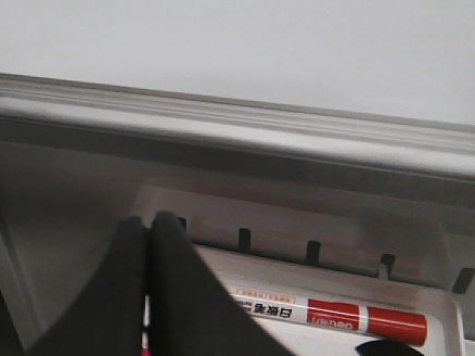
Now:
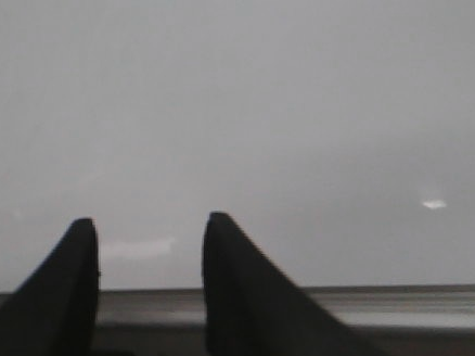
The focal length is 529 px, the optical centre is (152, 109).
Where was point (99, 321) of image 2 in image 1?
out of view
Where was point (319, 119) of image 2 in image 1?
out of view
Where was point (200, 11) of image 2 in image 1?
out of view
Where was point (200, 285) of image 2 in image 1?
[37, 75]
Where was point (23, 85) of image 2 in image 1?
out of view
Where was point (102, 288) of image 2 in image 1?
out of view
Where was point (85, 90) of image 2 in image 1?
out of view
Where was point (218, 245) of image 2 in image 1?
on the gripper
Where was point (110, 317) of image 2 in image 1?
out of view
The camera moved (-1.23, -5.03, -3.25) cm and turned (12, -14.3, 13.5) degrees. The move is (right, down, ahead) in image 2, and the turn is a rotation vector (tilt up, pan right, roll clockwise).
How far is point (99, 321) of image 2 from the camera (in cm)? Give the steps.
Match in image 1: out of view, so can't triangulate
Depth by eye ~ 29.9 cm
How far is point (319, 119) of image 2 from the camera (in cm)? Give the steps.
Match in image 1: out of view, so can't triangulate
Depth by eye ~ 25.5 cm
